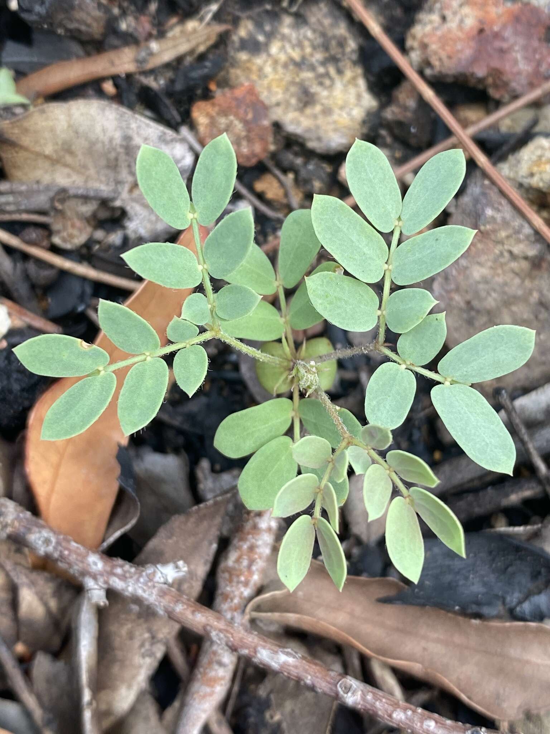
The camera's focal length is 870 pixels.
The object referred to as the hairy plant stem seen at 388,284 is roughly 0.7 in long.
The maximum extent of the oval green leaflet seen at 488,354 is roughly 0.6 in.
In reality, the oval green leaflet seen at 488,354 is 0.3 in wide.
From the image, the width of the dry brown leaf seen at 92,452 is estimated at 0.6 in.
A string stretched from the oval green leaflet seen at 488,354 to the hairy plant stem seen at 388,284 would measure 0.7 in.
